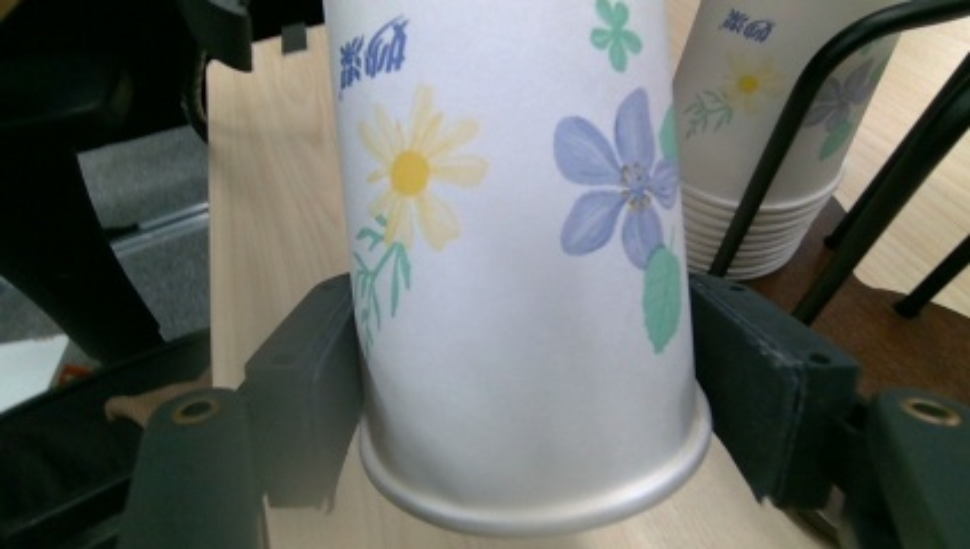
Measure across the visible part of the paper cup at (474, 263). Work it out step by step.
Actual span ~ 4.3 cm
Endpoints: (350, 274), (683, 247)
Span in the image = sqrt((683 - 350)**2 + (274 - 247)**2) = 334 px
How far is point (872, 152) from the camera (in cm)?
26.6
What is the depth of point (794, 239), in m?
0.198
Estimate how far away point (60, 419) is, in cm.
38.4
